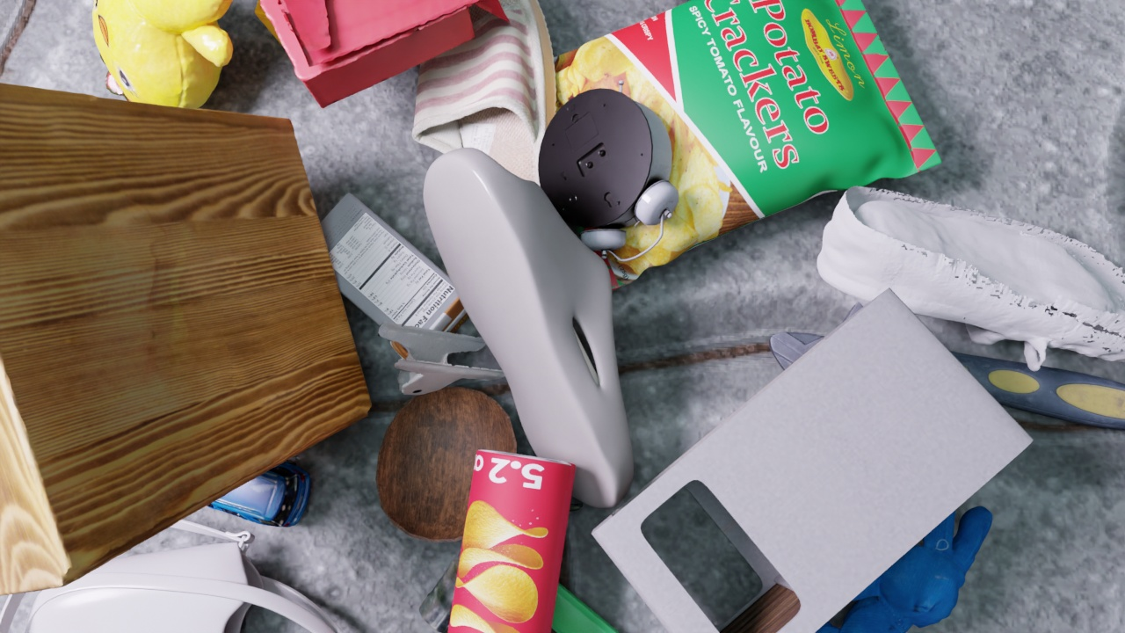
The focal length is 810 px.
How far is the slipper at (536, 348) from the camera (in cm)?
55.7
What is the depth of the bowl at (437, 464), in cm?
59.4
